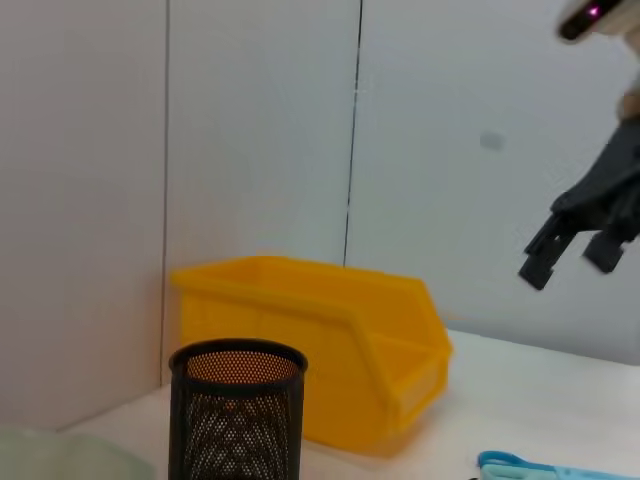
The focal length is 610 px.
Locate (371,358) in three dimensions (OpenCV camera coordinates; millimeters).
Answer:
(42, 83, 438)

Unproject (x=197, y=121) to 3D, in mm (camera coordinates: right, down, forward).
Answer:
(-108, -114, 571)

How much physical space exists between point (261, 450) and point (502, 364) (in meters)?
0.446

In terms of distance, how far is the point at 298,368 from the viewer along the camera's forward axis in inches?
14.84

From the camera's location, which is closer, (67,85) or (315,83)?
(67,85)

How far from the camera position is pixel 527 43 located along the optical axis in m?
0.786

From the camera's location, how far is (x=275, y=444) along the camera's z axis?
0.346m

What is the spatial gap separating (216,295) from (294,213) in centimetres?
27.6

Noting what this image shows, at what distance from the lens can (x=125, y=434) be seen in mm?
483

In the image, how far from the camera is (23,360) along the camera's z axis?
440mm

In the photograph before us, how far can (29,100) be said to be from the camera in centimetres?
41.5

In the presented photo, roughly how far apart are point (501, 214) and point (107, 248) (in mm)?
535

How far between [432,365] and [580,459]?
136 millimetres

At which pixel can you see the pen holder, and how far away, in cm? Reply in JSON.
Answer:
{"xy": [237, 415], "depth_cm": 33.2}

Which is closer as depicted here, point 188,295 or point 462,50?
point 188,295

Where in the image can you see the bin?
(311,349)

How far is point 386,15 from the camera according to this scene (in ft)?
2.800

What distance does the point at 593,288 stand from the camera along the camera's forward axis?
2.593ft

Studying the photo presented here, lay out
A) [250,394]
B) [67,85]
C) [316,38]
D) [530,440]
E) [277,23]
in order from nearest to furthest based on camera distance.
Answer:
[250,394] → [67,85] → [530,440] → [277,23] → [316,38]
